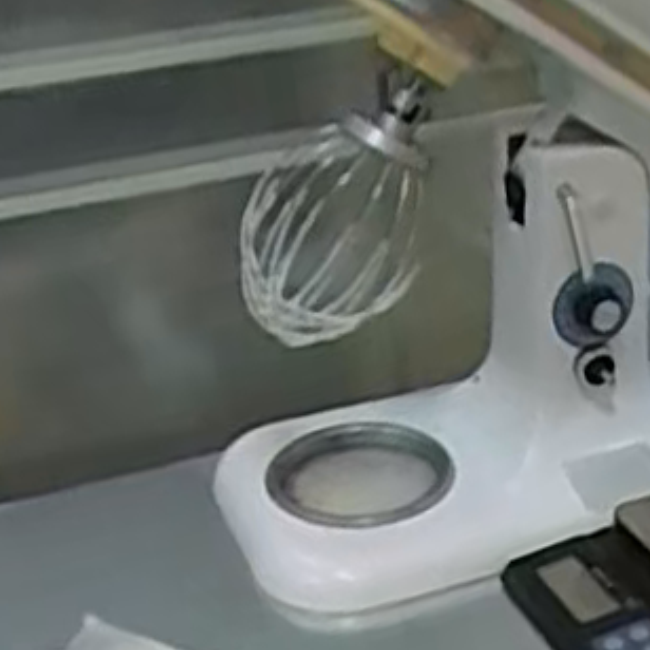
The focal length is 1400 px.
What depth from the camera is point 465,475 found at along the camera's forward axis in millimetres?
992

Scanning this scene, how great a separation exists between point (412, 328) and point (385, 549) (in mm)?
609

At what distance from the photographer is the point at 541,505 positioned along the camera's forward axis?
0.942m

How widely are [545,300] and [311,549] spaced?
0.787ft

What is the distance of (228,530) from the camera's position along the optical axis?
1.011m

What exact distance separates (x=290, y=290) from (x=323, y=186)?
0.101 m

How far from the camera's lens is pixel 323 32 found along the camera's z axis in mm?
1070

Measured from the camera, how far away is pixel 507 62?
107.4 cm

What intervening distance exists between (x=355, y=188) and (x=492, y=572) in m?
0.272

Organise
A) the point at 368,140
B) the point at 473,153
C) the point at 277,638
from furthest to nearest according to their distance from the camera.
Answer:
the point at 473,153, the point at 277,638, the point at 368,140

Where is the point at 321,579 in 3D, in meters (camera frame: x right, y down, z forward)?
(-0.002, 0.166, 0.917)

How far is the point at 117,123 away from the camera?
1.062 metres

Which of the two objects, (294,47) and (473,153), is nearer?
(294,47)

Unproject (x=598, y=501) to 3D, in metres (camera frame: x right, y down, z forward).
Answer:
(0.188, 0.121, 0.956)

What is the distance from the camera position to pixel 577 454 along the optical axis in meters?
0.971

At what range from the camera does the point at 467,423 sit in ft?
3.451

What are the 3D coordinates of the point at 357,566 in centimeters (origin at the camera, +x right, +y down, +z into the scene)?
(2.2, 15.9, 92.5)

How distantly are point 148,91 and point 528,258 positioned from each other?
1.020ft

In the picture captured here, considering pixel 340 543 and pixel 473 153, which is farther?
pixel 473 153

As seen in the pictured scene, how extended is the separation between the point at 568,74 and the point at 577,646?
0.365 metres

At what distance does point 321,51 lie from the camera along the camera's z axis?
105.3cm

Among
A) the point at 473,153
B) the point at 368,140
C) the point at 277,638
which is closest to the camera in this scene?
the point at 368,140
